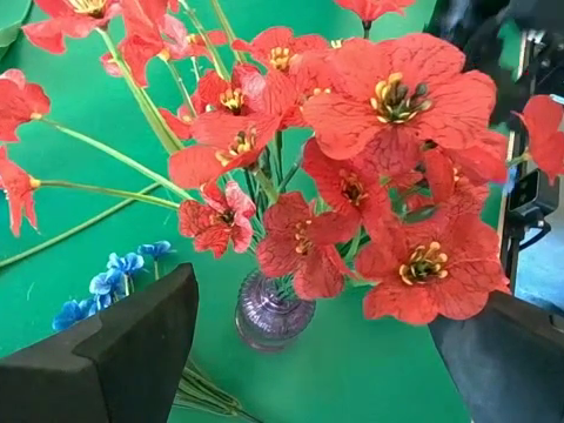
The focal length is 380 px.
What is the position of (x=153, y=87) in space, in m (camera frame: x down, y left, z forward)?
(-0.154, 0.160, 0.472)

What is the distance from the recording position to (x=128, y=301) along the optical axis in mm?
80

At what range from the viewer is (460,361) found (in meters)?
0.087

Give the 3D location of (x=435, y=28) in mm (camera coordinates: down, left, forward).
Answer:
(-150, -126, 312)

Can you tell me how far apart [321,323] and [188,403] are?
140 millimetres

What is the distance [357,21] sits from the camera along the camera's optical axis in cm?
56.9

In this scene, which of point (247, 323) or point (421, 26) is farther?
point (421, 26)

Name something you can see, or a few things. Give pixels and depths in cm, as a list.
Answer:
- purple vase (274,311): 27.0 cm

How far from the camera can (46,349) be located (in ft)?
0.196

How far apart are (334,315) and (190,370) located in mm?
144

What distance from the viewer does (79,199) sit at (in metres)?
0.397

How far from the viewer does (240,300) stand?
0.291m

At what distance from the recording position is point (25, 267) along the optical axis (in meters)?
0.362

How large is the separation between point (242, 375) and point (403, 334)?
0.532ft

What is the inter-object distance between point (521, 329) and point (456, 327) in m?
0.021

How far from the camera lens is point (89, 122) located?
440mm

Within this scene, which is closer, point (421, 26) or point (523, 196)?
point (523, 196)

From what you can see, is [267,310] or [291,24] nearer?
[267,310]
